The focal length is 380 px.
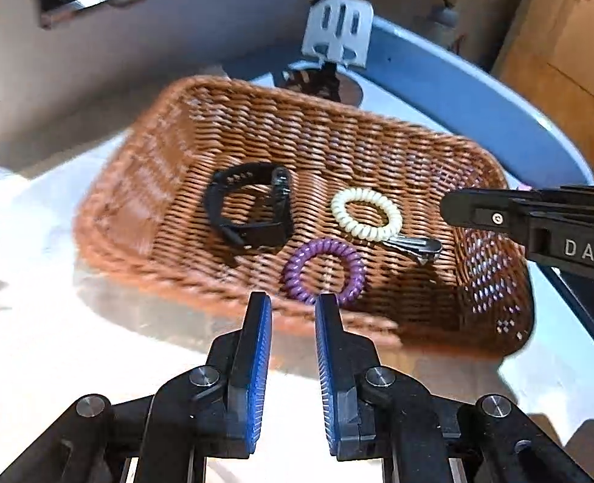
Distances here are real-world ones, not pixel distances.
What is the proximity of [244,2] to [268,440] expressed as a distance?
17.31 inches

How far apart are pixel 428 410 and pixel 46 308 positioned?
0.262 meters

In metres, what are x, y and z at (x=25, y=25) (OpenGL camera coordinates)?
(-0.229, 0.174, -0.213)

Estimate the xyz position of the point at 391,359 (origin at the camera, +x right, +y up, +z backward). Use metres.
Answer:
(0.066, -0.083, -0.249)

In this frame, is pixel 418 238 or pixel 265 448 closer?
pixel 265 448

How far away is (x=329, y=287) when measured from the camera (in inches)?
9.99

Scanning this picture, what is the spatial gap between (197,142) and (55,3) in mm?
179

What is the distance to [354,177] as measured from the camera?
32.0 cm

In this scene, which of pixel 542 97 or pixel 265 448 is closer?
pixel 265 448

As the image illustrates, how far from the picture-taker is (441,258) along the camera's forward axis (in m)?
0.286

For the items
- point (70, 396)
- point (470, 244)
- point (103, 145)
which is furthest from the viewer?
point (103, 145)

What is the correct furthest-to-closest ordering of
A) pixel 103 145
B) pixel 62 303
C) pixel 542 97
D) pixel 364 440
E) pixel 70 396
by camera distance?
pixel 542 97 → pixel 103 145 → pixel 62 303 → pixel 70 396 → pixel 364 440

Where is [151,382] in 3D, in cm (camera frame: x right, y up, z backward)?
(-9.2, -9.2, -21.6)

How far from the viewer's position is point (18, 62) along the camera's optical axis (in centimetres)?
23.1

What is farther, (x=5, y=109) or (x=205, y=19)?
(x=205, y=19)

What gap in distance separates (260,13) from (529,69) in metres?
3.039

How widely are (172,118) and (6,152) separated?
17.5 cm

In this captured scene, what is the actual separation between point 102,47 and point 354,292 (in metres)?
0.314

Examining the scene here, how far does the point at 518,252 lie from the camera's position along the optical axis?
9.14 inches

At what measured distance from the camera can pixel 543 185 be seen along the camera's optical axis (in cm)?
36.9

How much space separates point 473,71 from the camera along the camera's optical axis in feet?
1.181

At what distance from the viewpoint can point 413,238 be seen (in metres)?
0.273

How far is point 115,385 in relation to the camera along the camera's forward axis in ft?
0.691
